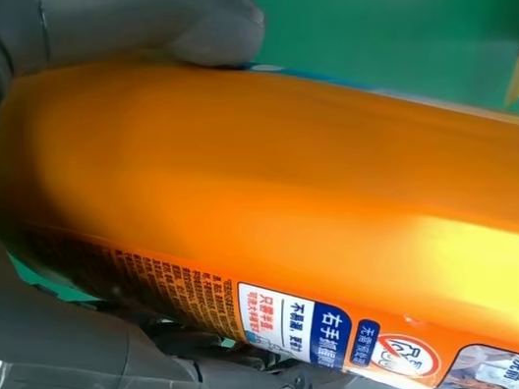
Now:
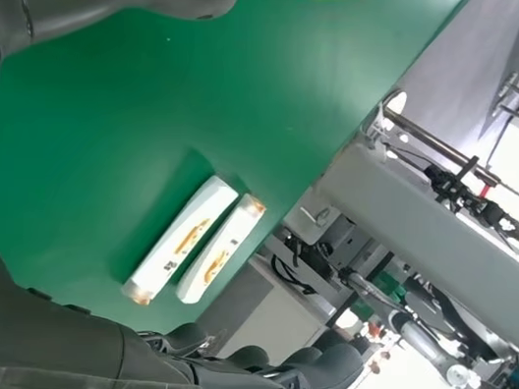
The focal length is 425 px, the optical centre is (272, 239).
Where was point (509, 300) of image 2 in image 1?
out of view
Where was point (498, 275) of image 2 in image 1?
out of view
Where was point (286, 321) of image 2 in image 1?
out of view
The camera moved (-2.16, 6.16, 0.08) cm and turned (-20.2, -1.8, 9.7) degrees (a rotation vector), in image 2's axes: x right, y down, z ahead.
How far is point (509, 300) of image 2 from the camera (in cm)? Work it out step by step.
Same point in image 1: out of view, so can't triangulate
Depth ≈ 131.3 cm
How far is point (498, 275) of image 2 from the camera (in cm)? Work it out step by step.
Same point in image 1: out of view, so can't triangulate
Depth ≈ 133.1 cm
